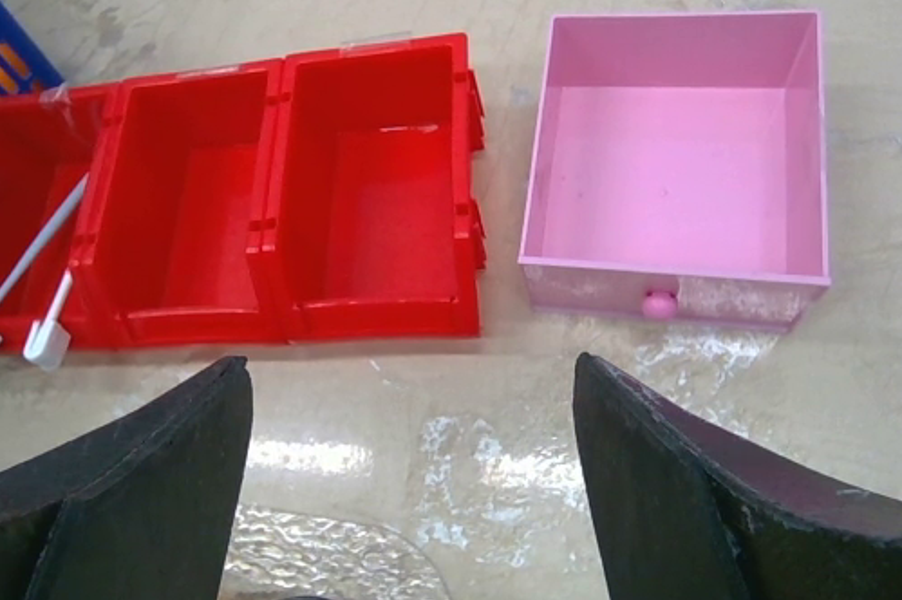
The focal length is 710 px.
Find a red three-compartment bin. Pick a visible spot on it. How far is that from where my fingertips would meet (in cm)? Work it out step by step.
Where the fingertips would meet: pixel (408, 371), depth ~ 14.9 cm
Red three-compartment bin: pixel (275, 201), depth ~ 41.6 cm
Ahead = object depth - fingertip depth = 41.6 - 14.9 = 26.7 cm
Right of the fingertips ~ -8.0 cm
Down from the fingertips ~ -6.7 cm
Straight-line distance = sqrt(ahead**2 + right**2 + down**2) = sqrt(26.7**2 + (-8.0)**2 + (-6.7)**2) = 28.7 cm
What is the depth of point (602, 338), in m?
0.424
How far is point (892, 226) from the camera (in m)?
0.410
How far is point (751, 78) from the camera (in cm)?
44.9
